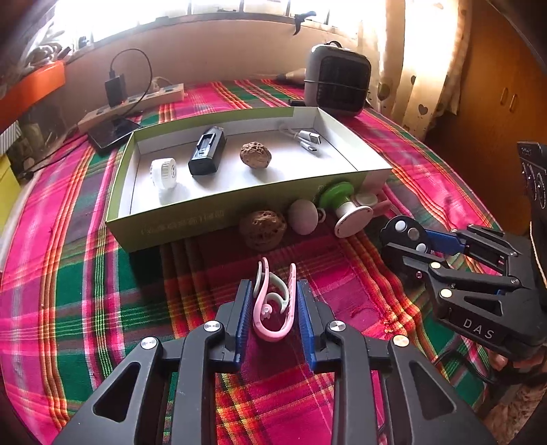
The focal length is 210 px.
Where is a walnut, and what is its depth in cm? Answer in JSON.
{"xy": [255, 154], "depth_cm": 18.2}
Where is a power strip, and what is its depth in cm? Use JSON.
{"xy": [165, 96], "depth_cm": 31.9}
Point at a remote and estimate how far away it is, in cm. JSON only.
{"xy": [407, 236], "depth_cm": 14.6}
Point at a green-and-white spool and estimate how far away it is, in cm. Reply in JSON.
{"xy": [345, 209], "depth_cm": 15.1}
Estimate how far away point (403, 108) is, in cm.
66.4
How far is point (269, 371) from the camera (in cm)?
9.9
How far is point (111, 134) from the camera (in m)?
0.234
